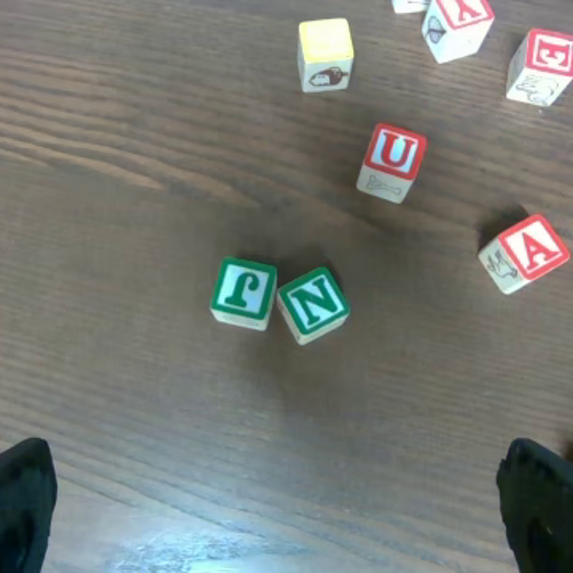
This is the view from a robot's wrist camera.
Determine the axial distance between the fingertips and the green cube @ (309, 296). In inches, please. 6.7
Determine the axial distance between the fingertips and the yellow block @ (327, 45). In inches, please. 10.8
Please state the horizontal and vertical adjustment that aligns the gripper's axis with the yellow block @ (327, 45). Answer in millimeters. 33 to the right, 67 up
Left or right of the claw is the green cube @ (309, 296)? right
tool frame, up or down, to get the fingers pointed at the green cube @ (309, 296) down
